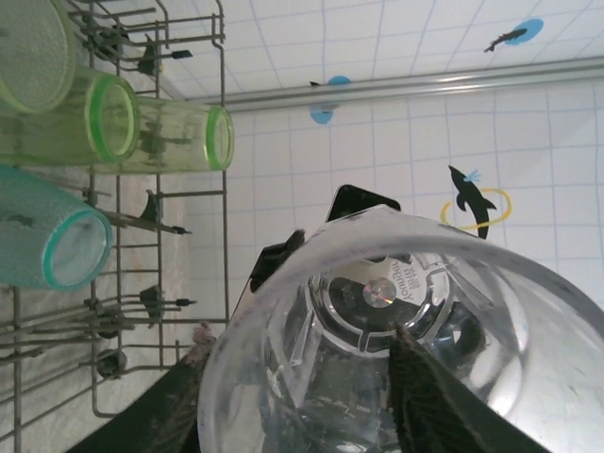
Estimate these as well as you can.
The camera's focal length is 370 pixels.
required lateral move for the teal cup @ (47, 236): left
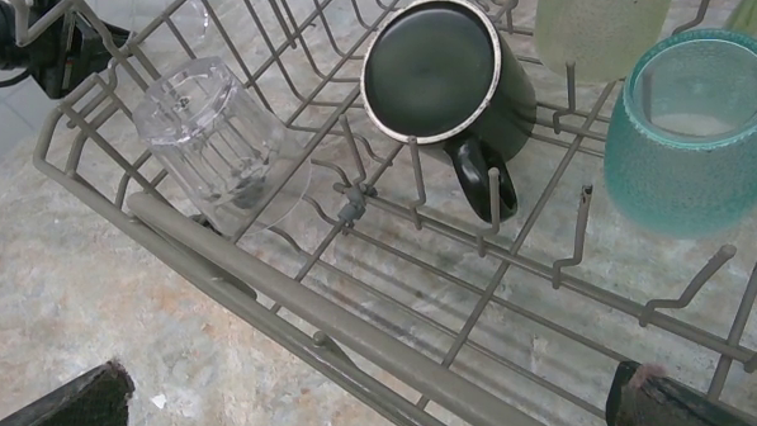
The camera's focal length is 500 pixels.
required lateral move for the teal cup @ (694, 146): right
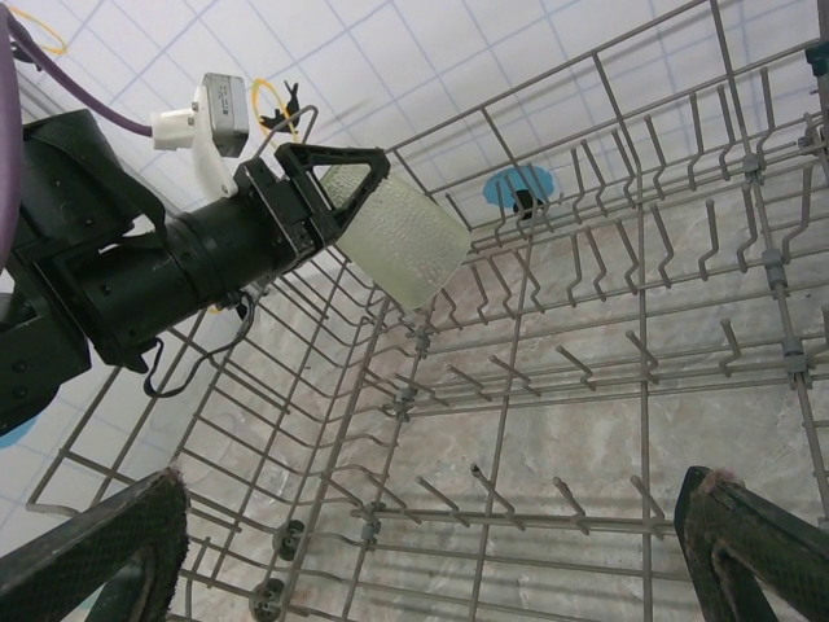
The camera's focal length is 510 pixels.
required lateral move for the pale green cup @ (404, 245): left
